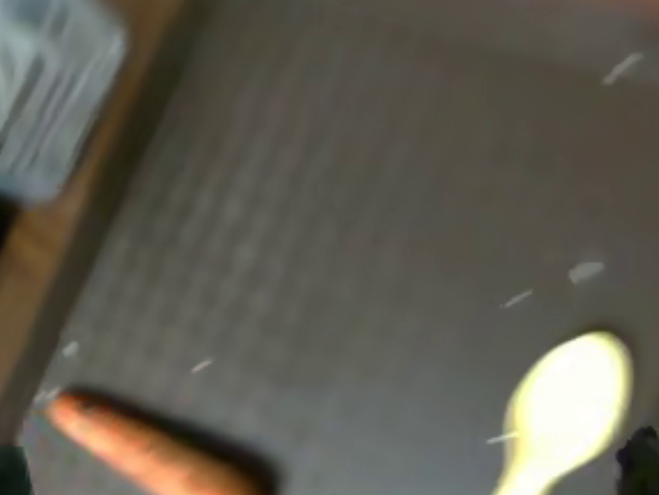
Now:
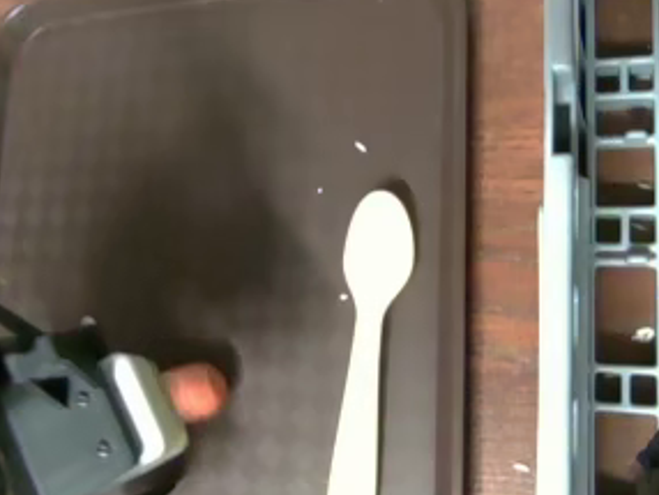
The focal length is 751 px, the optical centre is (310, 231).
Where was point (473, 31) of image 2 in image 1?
out of view
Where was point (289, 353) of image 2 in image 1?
[405, 478]
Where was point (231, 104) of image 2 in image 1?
[446, 154]
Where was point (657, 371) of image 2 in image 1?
out of view
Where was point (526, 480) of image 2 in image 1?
out of view
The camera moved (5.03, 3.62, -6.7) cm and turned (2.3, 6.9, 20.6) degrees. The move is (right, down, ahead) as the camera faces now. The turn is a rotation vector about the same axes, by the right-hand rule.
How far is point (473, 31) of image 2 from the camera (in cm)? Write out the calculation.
Same point in image 1: out of view, so can't triangulate
Depth: about 36.7 cm
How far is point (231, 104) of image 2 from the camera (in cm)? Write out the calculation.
Same point in image 1: (446, 154)
Lens distortion: small
With the camera's turn undone = (446, 154) rotated by (-2.3, -6.9, -20.6) degrees = (326, 158)
Shift in x = 326 - 231 = 95 px
Pixels from centre = 326 - 310 = 16 px
Depth = (focal length * move right - pixels from centre * move ahead) / shift = (751 * 5.03 - 16 * (-6.7)) / 95 = (3777.53 - (-107.2)) / 95 = 3884.73 / 95 = 40.9 cm
